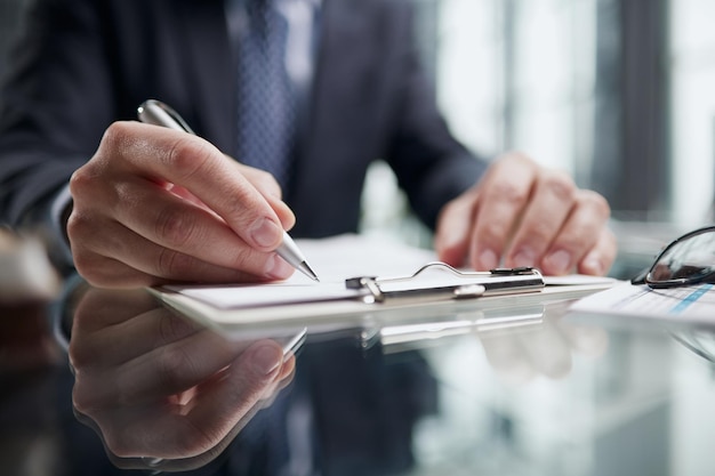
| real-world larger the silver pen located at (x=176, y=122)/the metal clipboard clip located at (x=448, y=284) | the silver pen |
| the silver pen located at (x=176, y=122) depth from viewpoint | 465 millimetres |
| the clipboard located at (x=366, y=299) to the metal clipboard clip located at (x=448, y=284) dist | 45 millimetres |
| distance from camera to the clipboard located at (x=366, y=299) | 357 millimetres |
